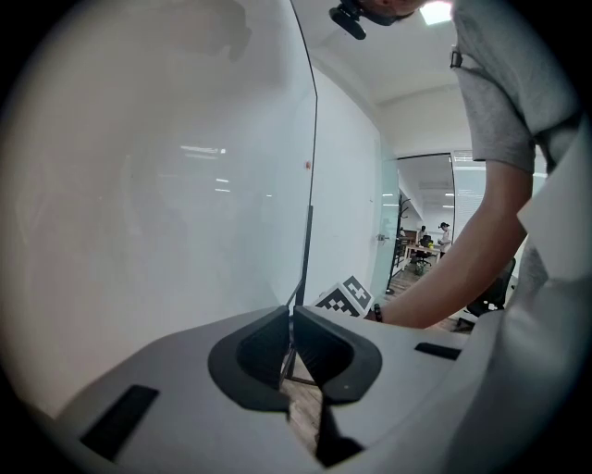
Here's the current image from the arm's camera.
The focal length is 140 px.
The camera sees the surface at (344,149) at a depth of 107.3 centimeters.
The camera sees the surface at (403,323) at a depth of 16.1 centimeters.
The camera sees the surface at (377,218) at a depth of 156.7 centimeters.
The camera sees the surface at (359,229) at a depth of 132.6 centimeters.
